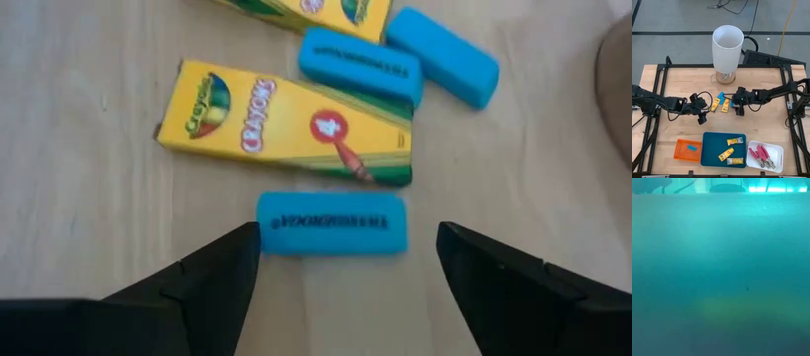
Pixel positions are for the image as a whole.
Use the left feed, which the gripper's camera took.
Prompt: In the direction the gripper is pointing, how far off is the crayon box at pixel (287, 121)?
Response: 3.0 centimetres

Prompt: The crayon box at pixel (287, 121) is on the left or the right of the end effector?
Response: left

